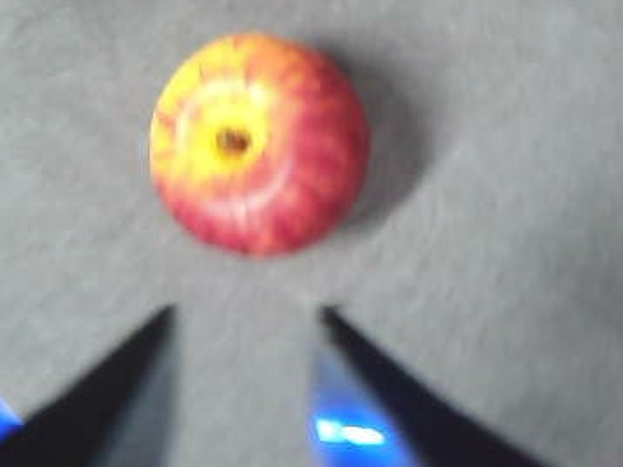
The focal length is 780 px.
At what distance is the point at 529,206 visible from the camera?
0.948ft

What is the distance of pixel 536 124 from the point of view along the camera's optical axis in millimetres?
291

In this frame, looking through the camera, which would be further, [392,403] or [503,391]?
[503,391]

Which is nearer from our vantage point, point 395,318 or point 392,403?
point 392,403

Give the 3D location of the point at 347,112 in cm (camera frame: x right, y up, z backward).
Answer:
(1.1, 3.8, -24.8)

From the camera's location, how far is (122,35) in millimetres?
318

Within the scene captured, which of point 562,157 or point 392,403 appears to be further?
point 562,157

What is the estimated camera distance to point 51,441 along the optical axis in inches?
3.34

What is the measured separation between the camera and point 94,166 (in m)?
0.32

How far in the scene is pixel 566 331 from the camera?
0.28 m

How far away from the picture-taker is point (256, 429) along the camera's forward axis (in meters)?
0.30

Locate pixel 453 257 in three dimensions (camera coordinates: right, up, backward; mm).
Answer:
(51, -8, -292)

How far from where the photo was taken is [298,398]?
297 millimetres

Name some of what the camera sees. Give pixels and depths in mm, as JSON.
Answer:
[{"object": "apple", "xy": [258, 145], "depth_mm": 247}]

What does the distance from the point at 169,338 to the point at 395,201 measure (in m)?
0.19

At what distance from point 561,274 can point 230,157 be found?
12.5cm

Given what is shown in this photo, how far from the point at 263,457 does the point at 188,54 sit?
0.16m

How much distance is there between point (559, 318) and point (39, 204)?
205 mm
